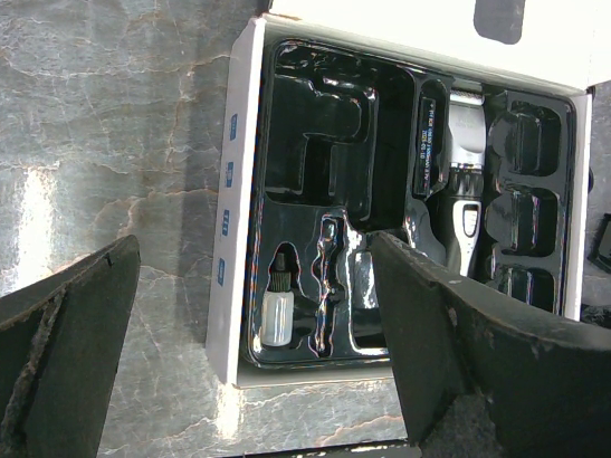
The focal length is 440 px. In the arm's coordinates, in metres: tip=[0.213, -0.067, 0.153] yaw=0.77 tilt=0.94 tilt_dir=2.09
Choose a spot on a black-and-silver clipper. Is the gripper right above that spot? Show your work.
Black-and-silver clipper: pixel (455, 179)
Going straight down, the gripper lands at: (185, 224)
Offset right in the picture ≈ 0.180 m
Offset up in the picture ≈ 0.029 m
Picture right, in the arm's axes = (cos(yaw), sin(yaw)) = (cos(0.77), sin(0.77)) = (0.718, 0.696)
Picture up, in the arm's axes = (-sin(yaw), cos(yaw)) = (-0.696, 0.718)
Move = offset right × picture right + offset up × picture up = 0.180 × (0.718, 0.696) + 0.029 × (-0.696, 0.718) = (0.109, 0.146) m
Target = tip + move = (0.213, -0.067) + (0.109, 0.146) = (0.322, 0.079) m
Distance to move = √(0.109² + 0.146²) = 0.182 m
Lined up (within 0.02 m)? 0.182 ≥ 0.02, so no
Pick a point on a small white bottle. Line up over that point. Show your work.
Small white bottle: pixel (278, 313)
Going straight down, the gripper lands at: (185, 224)
Offset right in the picture ≈ 0.046 m
Offset up in the picture ≈ -0.050 m
Picture right, in the arm's axes = (cos(yaw), sin(yaw)) = (cos(0.77), sin(0.77)) = (0.718, 0.696)
Picture up, in the arm's axes = (-sin(yaw), cos(yaw)) = (-0.696, 0.718)
Move = offset right × picture right + offset up × picture up = 0.046 × (0.718, 0.696) + (-0.050) × (-0.696, 0.718) = (0.068, -0.004) m
Target = tip + move = (0.213, -0.067) + (0.068, -0.004) = (0.281, -0.071) m
Distance to move = √(0.068² + (-0.004)²) = 0.068 m
Lined up before the move (within 0.02 m)? 0.068 ≥ 0.02, so no
